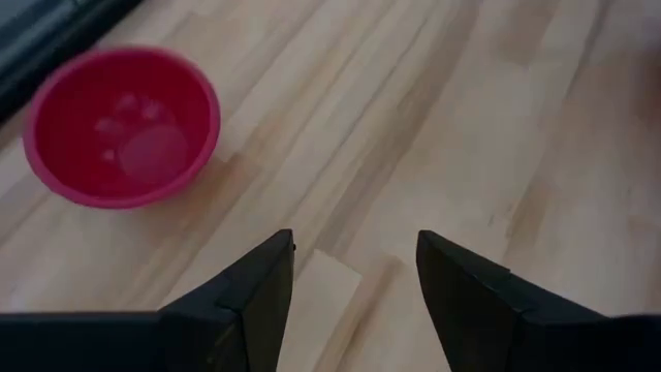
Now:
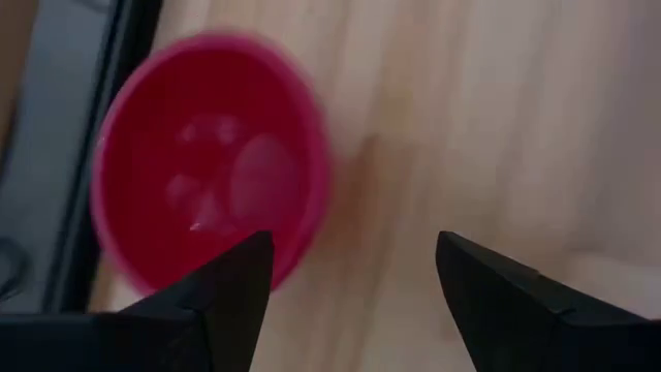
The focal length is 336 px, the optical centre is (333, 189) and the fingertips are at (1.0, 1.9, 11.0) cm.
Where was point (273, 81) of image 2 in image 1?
[202, 98]
